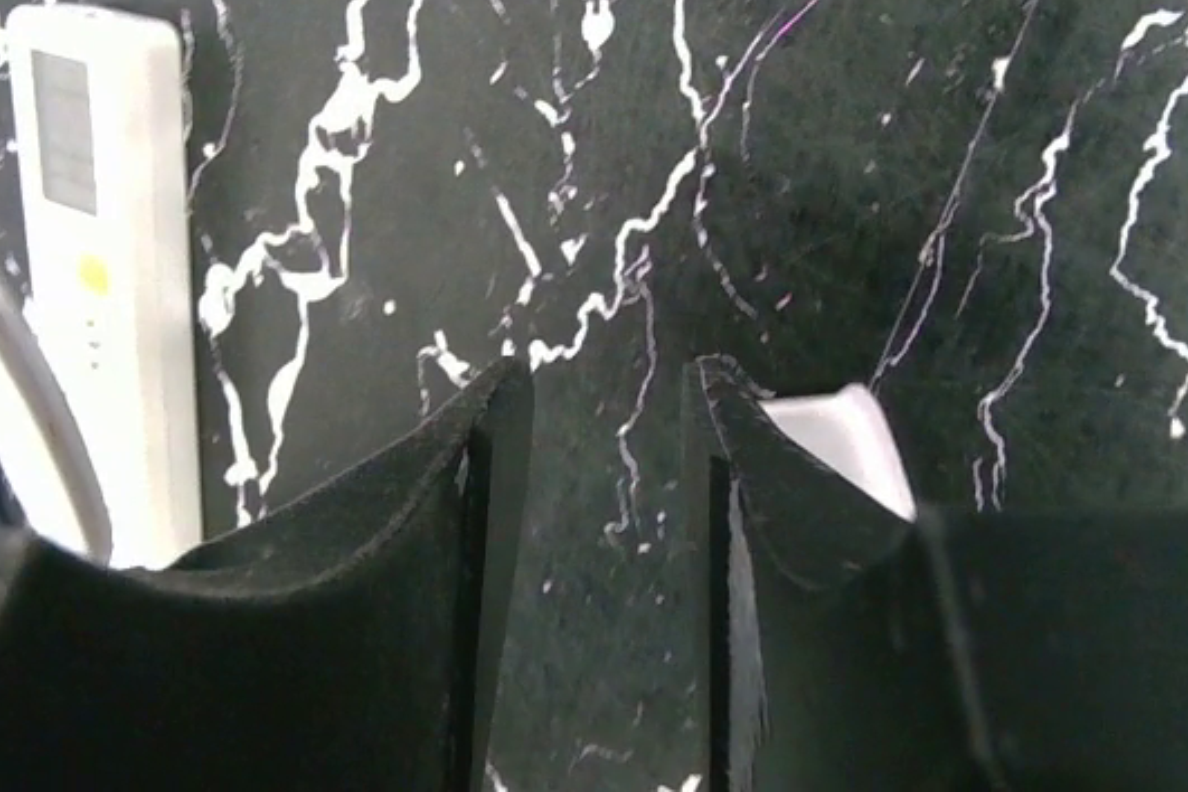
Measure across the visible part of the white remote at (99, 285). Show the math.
True span ~ 3.9 cm
Endpoints: (33, 289), (189, 280)
Span in the image = sqrt((189 - 33)**2 + (289 - 280)**2) = 156 px
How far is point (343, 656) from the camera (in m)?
0.064
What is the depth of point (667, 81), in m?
0.168
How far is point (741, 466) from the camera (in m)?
0.098
